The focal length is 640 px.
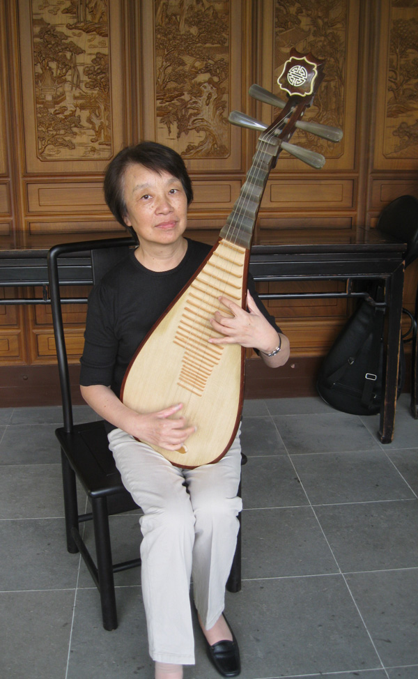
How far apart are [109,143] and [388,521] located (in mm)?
2017

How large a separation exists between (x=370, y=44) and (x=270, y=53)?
46 cm

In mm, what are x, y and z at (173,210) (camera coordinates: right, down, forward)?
(-88, -322, 1612)

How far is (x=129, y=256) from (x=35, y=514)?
1053mm

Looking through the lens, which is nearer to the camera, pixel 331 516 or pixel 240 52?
pixel 331 516

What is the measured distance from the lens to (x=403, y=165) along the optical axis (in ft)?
10.1

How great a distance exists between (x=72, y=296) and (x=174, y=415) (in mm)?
1674

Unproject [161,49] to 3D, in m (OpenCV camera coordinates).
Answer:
(-0.21, -1.30, 2.89)

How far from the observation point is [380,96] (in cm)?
298

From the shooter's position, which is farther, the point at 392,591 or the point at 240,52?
the point at 240,52

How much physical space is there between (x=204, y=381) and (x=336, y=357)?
5.31ft

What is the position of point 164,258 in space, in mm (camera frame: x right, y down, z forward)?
(-117, -212, 1698)

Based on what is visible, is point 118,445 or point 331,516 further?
point 331,516

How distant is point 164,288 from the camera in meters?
1.68

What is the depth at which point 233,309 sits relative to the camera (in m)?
1.48

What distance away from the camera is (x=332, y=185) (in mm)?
3090

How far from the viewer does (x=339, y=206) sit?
3.11m

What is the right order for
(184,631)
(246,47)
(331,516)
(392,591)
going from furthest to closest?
(246,47) > (331,516) > (392,591) > (184,631)

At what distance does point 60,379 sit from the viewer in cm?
185

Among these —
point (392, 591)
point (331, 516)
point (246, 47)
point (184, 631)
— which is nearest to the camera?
point (184, 631)

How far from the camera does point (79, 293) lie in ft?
10.1

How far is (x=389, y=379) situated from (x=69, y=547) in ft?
4.83

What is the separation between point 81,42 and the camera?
2861 mm
